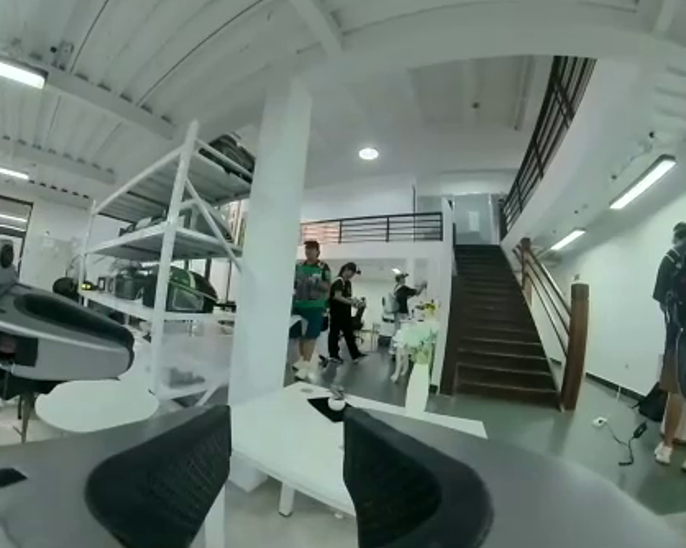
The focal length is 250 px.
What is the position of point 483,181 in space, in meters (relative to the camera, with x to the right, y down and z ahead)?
(3.700, -2.385, 6.150)

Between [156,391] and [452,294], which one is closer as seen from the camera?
[156,391]

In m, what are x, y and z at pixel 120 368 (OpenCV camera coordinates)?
(-0.152, 0.066, 0.122)

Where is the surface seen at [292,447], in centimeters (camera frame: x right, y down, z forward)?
(-11.5, 45.9, 56.2)

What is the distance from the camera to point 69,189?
10.121ft

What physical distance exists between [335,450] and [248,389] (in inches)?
31.23

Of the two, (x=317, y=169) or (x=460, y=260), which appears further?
(x=317, y=169)

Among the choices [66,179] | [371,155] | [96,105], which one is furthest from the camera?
[371,155]

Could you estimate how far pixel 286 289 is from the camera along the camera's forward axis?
139.7cm

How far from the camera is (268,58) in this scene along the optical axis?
1487 mm

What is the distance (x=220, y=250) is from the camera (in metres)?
1.40

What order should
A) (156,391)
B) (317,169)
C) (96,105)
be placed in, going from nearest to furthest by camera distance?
1. (156,391)
2. (96,105)
3. (317,169)

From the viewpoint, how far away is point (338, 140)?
243.41 inches

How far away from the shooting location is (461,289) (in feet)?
9.01

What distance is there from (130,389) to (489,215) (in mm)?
7277

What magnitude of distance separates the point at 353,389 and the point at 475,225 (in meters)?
5.38

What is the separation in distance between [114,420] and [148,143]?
10.423 feet

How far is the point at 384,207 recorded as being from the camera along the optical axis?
23.238 feet

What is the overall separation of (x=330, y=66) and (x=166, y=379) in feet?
6.96

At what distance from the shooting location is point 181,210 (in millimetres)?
1237

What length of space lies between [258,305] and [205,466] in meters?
1.24

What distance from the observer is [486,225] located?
601.1 cm

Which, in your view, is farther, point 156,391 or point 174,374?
point 174,374
